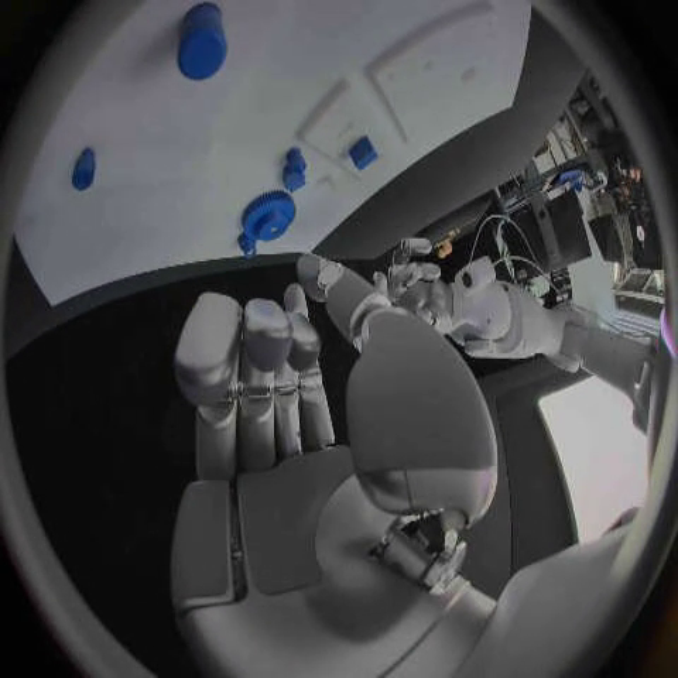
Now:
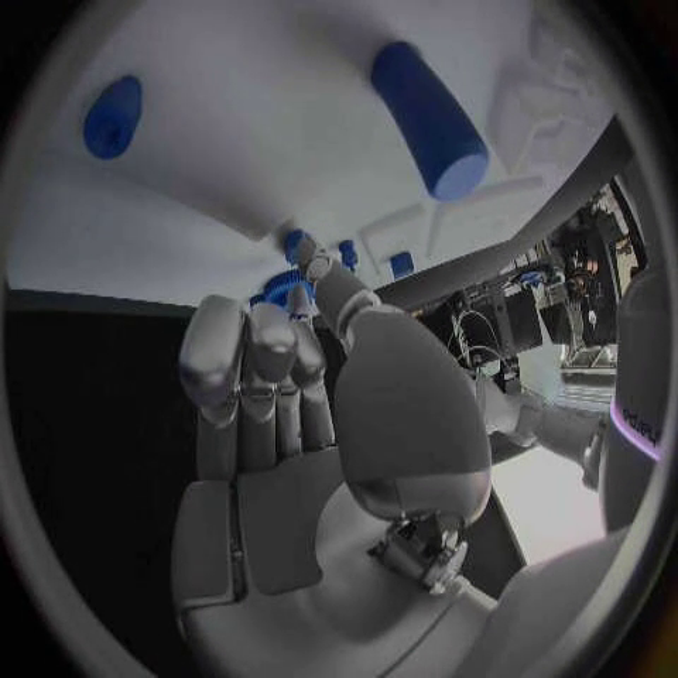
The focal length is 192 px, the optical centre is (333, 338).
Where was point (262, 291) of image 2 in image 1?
[240, 226]
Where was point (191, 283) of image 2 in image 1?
[180, 237]
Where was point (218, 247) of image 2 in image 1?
[185, 200]
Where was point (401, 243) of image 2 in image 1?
[350, 126]
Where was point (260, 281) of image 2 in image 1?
[237, 215]
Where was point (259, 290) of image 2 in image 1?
[237, 226]
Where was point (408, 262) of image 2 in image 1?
[367, 144]
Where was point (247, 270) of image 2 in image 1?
[219, 209]
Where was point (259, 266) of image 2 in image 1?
[227, 201]
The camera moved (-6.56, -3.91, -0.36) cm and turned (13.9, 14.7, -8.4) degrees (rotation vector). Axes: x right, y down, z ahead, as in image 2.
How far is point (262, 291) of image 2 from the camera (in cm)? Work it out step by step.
Same point in image 1: (240, 226)
Lens distortion: too large to triangulate
Estimated depth ≈ 19.2 cm
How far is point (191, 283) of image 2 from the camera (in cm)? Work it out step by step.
Same point in image 1: (180, 237)
Lens distortion: too large to triangulate
Estimated depth ≈ 12.9 cm
